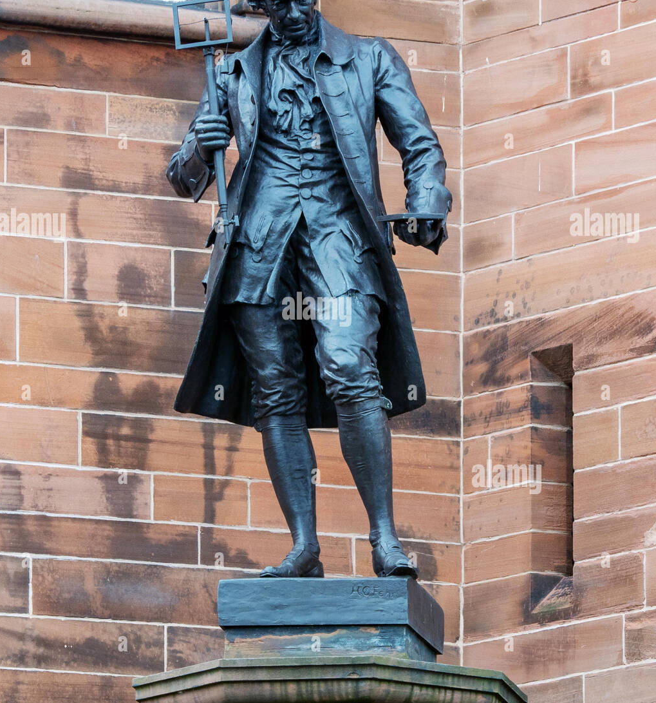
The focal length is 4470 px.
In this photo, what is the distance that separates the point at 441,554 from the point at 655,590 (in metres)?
1.64

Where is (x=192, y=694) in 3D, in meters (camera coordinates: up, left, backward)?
(-1.13, 0.44, -14.69)

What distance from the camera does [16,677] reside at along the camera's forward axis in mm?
19380

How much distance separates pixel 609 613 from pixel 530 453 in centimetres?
111

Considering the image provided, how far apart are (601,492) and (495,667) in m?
0.96

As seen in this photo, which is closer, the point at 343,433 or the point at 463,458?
the point at 343,433

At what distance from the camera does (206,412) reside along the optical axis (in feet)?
52.6

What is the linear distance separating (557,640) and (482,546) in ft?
3.01

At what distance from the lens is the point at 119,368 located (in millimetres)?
20342

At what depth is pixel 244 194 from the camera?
1579 cm

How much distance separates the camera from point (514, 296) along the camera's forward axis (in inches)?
823

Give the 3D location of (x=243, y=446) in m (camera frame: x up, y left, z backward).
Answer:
(-0.43, 0.39, -20.46)

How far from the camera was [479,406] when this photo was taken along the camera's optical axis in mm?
20949

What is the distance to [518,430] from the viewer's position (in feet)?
67.5

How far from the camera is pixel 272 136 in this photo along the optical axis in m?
15.9

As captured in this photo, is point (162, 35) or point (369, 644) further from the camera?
point (162, 35)

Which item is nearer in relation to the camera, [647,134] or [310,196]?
[310,196]

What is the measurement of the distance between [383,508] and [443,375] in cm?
572

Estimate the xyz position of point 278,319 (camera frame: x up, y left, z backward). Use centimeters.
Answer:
(11, 17, -1562)

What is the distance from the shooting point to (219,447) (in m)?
20.4

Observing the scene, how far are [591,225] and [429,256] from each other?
43.2 inches
